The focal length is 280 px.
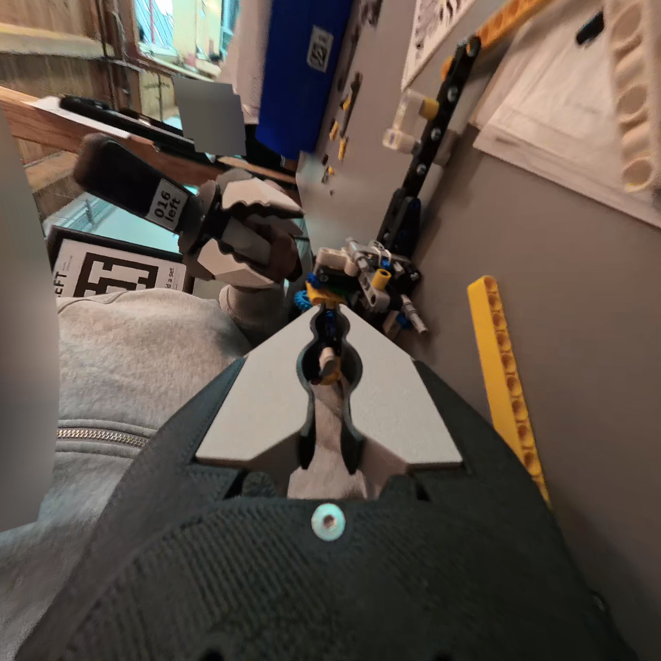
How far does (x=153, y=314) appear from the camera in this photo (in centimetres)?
32.1

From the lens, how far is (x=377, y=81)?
0.260 m

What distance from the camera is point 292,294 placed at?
0.426 m

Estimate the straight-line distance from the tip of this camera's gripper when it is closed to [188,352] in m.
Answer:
0.214

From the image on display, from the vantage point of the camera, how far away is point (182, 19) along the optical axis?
4454 mm

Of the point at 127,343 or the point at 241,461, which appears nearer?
the point at 241,461

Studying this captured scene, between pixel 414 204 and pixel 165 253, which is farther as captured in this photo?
pixel 165 253

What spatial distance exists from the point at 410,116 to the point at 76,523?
30.3 centimetres

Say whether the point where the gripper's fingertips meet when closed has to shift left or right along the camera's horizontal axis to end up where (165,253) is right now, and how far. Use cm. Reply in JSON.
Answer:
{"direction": "left", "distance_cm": 43.8}

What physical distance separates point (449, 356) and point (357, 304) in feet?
0.216

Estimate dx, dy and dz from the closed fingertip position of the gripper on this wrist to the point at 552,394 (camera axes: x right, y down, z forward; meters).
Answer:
(0.070, 0.034, -0.065)

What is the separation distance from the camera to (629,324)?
72 millimetres

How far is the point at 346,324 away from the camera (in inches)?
4.55

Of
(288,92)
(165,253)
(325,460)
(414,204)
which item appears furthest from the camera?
(165,253)

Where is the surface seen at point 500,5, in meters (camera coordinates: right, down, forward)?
(0.078, -0.150, 0.128)

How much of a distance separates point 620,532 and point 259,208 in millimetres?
232

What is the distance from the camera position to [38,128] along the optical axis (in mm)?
1436

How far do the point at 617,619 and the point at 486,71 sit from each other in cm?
20.2

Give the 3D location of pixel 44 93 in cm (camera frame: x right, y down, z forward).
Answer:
(-345.3, -286.2, 335.3)

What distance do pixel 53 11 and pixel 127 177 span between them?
18.885 feet

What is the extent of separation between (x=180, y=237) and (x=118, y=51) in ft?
21.036

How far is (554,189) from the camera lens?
9.4 cm

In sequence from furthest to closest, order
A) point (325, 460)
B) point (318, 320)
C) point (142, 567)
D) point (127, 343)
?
point (127, 343) → point (325, 460) → point (318, 320) → point (142, 567)

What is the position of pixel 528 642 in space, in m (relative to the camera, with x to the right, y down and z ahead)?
(0.027, 0.043, 0.038)

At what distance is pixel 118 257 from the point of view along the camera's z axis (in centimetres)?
68.8

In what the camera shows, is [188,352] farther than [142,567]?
Yes

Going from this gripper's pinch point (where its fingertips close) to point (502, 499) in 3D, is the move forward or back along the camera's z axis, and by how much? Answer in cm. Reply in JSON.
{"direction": "back", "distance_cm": 9.6}
